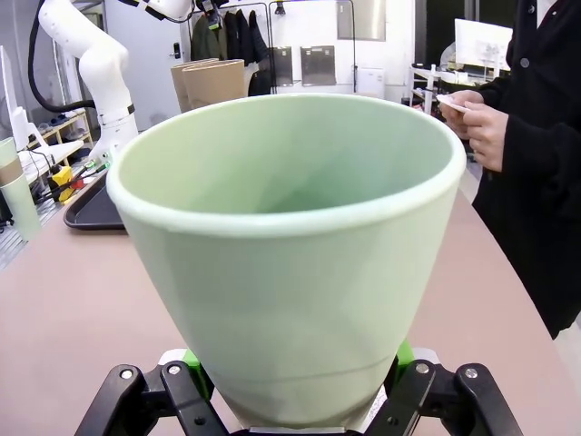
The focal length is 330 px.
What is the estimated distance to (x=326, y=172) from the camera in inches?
4.41

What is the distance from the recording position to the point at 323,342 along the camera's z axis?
65 millimetres

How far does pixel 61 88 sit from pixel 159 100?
4.319ft

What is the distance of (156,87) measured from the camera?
3698 millimetres

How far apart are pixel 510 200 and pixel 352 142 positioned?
42.8 centimetres

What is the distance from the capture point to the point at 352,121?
0.102m

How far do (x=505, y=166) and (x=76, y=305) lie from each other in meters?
0.504

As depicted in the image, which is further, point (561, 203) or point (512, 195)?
point (512, 195)

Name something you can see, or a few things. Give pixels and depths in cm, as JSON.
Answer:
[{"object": "cup", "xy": [290, 246], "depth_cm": 4.9}]

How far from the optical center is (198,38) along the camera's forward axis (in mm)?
3329

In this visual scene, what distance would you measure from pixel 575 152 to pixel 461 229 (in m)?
0.176

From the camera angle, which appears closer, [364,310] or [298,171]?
[364,310]

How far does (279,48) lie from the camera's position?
365.0cm

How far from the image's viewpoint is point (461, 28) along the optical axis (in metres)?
2.227

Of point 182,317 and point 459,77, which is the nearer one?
point 182,317

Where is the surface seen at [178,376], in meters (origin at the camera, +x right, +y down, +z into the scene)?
(-0.037, 0.047, 0.092)

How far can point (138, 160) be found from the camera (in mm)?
80

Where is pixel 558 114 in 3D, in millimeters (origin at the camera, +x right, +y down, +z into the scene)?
(344, -146, 313)
